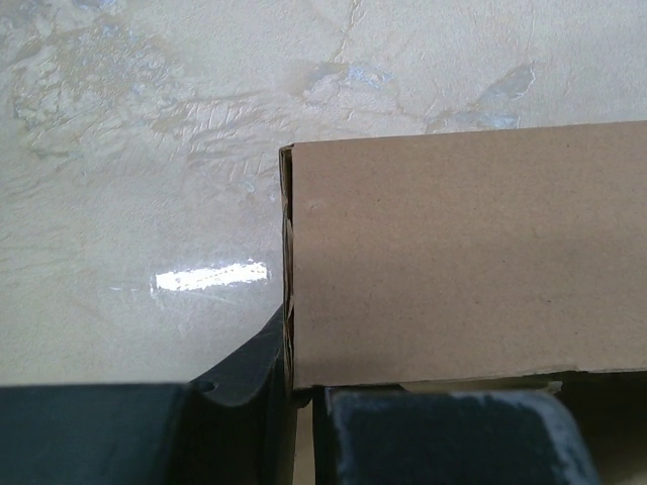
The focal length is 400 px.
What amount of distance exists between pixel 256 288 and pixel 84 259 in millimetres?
89

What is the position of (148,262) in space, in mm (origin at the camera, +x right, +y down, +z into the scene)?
(-91, 8, 195)

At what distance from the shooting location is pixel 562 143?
3.70 inches

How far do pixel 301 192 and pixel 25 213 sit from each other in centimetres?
18.6

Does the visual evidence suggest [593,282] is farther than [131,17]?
No

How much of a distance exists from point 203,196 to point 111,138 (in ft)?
0.20

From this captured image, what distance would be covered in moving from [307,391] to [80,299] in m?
0.17

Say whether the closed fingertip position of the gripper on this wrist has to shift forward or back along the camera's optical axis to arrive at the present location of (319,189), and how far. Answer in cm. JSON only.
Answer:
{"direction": "back", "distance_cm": 5.6}

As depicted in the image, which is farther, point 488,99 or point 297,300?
point 488,99

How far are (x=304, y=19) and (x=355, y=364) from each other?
0.658ft

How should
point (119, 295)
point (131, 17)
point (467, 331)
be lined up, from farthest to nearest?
point (131, 17) → point (119, 295) → point (467, 331)

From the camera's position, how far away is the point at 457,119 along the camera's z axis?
201 millimetres

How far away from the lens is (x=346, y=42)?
209 millimetres

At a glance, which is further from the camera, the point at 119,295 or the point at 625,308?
the point at 119,295

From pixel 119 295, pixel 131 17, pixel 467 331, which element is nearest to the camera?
pixel 467 331

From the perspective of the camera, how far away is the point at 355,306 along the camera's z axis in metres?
0.08

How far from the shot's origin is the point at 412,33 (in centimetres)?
20.9

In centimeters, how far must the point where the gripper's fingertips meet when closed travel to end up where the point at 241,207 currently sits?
7.5

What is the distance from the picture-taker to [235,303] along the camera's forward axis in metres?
0.19

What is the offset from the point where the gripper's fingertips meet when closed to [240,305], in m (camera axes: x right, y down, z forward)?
(-0.035, 0.005, 0.042)

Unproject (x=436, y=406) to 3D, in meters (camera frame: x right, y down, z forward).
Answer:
(0.009, 0.014, 0.033)

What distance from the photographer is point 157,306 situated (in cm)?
19.2

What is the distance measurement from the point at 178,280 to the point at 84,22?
156mm

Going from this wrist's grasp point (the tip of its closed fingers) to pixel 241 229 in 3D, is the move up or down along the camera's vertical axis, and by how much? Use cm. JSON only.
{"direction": "up", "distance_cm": 3.2}

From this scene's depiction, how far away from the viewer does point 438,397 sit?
3.3 centimetres

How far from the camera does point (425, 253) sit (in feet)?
0.28

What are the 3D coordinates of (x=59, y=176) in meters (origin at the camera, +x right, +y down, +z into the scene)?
(-0.141, -0.036, 0.203)
